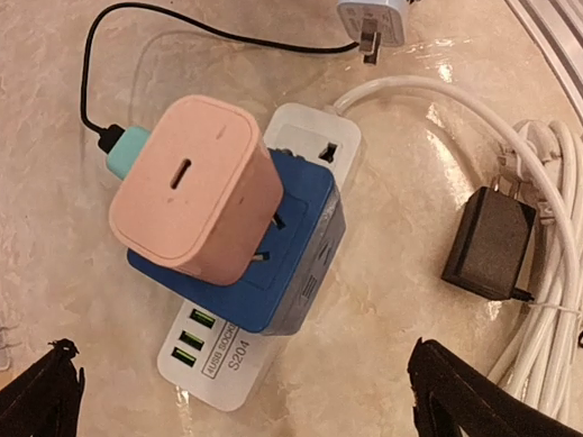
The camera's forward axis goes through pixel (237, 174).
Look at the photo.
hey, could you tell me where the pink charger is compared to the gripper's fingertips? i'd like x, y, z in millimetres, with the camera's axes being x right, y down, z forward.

[-11, -44, -4]

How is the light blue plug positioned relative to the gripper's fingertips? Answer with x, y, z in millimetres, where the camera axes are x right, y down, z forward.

[-54, -60, 81]

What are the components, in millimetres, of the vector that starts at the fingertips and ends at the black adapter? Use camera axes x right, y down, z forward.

[118, -13, 67]

